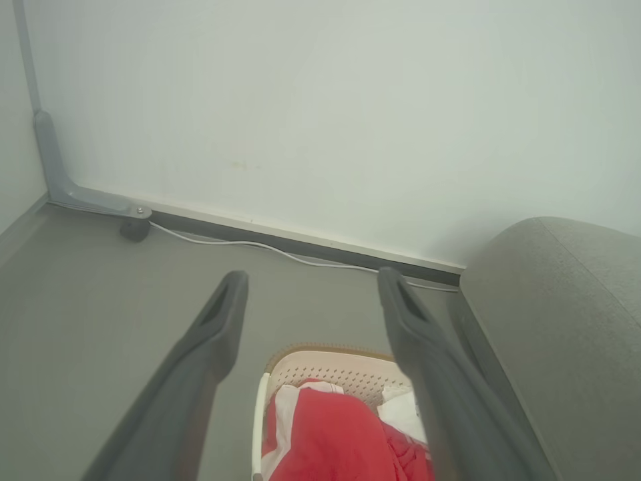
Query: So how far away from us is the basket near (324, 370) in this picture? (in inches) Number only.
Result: 19.8
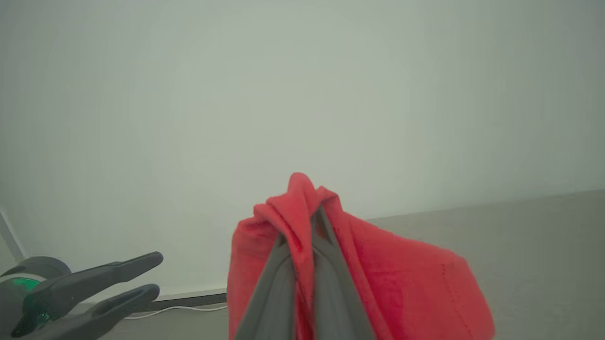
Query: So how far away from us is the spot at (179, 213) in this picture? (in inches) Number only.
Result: 30.2
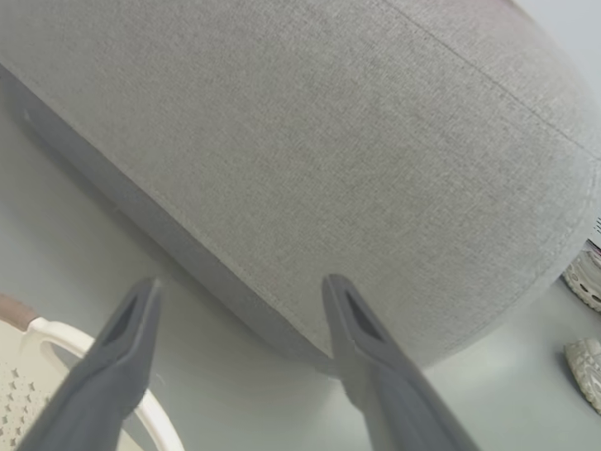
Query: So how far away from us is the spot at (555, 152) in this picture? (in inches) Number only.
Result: 9.9
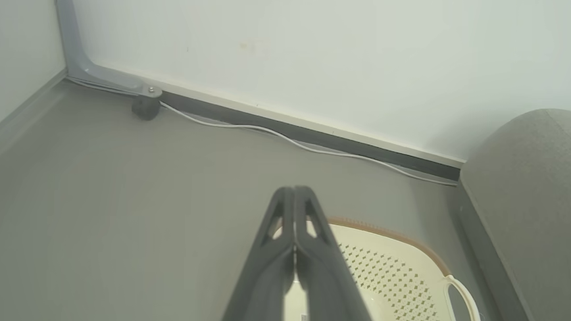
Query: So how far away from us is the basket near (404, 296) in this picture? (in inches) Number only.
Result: 20.5
